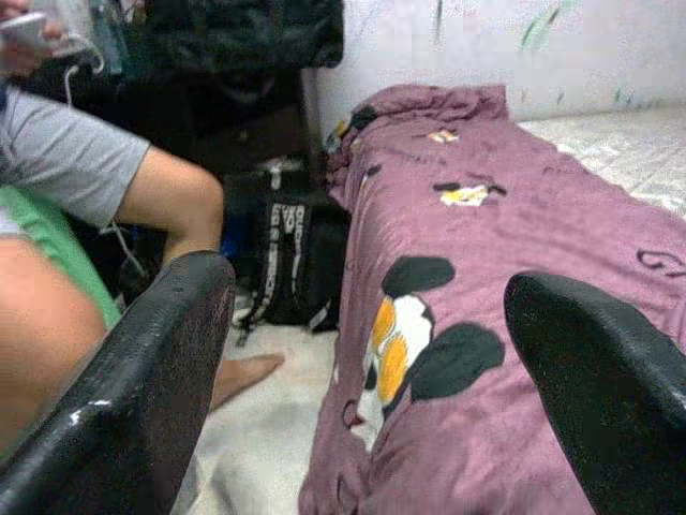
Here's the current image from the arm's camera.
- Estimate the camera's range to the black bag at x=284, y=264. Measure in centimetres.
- about 115.1 centimeters
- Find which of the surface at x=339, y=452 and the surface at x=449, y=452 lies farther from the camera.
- the surface at x=339, y=452
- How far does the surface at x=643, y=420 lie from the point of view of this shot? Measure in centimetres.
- about 6.0 centimeters
